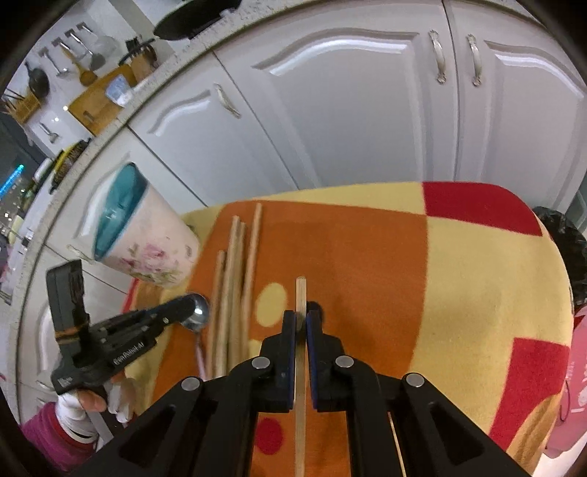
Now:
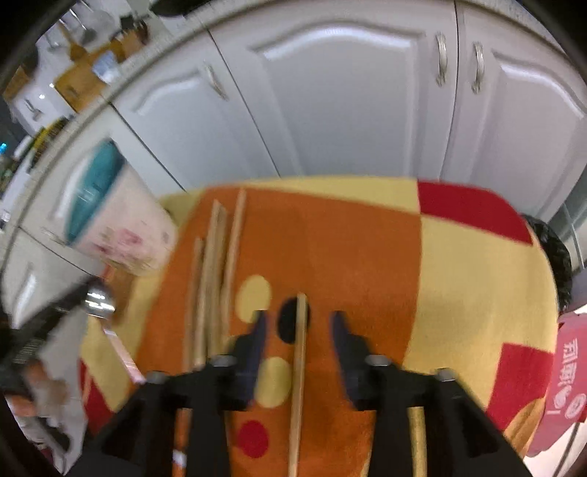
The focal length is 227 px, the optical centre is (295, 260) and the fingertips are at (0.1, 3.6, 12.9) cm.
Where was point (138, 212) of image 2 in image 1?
[162, 229]
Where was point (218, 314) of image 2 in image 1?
[239, 321]
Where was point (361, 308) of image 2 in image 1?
[371, 308]
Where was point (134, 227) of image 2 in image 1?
[159, 242]
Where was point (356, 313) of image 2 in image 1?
[366, 313]
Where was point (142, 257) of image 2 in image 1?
[168, 270]
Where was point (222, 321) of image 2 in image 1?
[242, 328]
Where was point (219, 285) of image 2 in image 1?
[239, 294]
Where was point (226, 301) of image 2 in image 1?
[246, 308]
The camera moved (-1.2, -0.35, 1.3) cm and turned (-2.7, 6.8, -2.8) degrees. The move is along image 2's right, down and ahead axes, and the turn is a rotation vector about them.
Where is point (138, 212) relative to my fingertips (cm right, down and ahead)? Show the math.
Same point in image 1: (162, 229)
Lens distortion: too large to triangulate
Depth by eye ≈ 18.9 cm
Right of the camera ≈ -16.2 cm
Down from the camera ≈ -4.9 cm
From the fingertips = (right, down, depth) - fingertips = (-16.2, -4.9, 18.9) - (0.1, 3.6, 12.9) = (-16.3, -8.5, 6.0) cm
Would the fingertips close on that exact spot? no
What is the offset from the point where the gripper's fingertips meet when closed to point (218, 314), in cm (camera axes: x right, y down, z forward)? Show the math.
Same point in image 1: (239, 321)
Lens distortion: too large to triangulate
Depth by eye ≈ 18.3 cm
Right of the camera ≈ -6.6 cm
Down from the camera ≈ 4.7 cm
From the fingertips = (right, down, depth) - fingertips = (-6.6, 4.7, 18.3) - (0.1, 3.6, 12.9) = (-6.7, 1.1, 5.4) cm
Would the fingertips close on that exact spot? no
